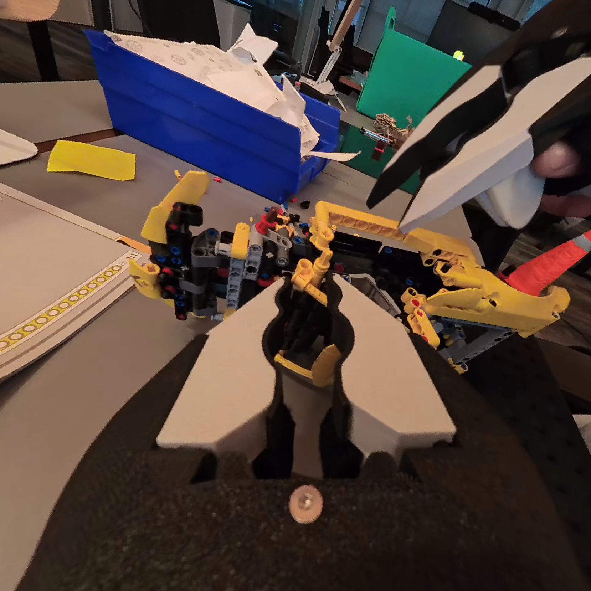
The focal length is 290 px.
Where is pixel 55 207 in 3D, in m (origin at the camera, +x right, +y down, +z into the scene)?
(-0.219, -0.080, 0.282)

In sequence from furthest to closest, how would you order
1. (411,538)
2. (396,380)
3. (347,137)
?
(347,137)
(396,380)
(411,538)

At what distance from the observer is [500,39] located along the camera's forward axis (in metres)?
3.960

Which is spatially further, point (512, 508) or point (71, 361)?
point (71, 361)

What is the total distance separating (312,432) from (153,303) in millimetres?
156

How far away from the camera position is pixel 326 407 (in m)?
0.206

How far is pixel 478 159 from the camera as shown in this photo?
5.08 inches

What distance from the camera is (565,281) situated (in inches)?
98.33

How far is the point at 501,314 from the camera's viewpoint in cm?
14.9

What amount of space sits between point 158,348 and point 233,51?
1.717 ft

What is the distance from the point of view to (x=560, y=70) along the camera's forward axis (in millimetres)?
125

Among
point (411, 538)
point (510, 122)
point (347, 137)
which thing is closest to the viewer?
point (411, 538)

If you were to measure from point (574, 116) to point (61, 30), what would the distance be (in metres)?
4.792

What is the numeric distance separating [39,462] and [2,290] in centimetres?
12.6

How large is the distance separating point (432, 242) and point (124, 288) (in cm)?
22.6

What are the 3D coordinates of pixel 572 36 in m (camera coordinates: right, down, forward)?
(0.128, -0.119, 0.128)

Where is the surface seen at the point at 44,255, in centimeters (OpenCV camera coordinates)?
(-19.4, -3.0, 23.8)

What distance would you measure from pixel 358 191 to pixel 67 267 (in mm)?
458

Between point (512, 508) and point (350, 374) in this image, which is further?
point (350, 374)

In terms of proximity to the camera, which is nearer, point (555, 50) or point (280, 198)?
point (555, 50)

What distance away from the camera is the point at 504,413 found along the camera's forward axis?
0.719 feet

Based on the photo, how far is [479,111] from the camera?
16.2 centimetres

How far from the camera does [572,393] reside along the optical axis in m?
0.316
